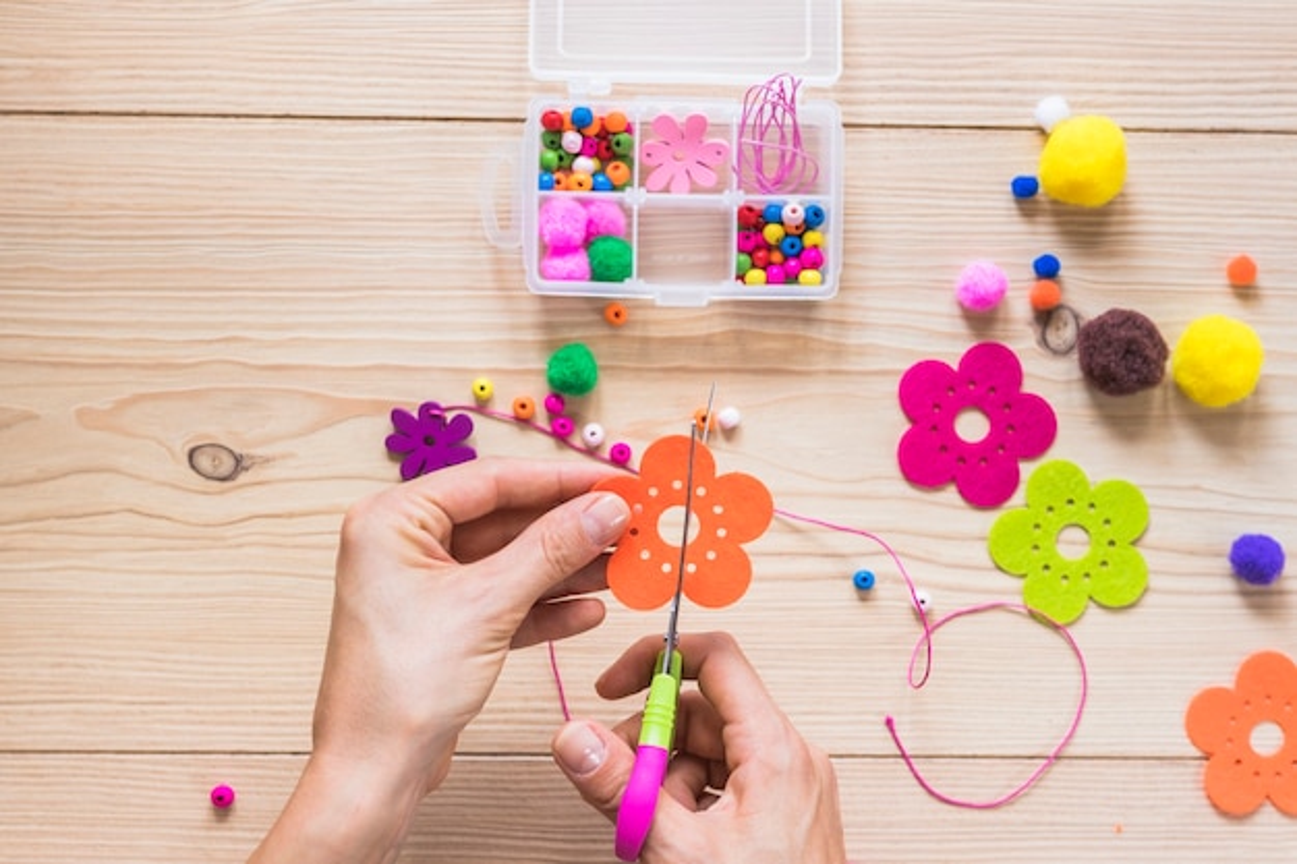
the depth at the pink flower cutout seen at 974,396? 704 mm
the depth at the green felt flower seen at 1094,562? 701 mm
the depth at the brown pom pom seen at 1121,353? 692 mm
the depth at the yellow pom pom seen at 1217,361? 690 mm
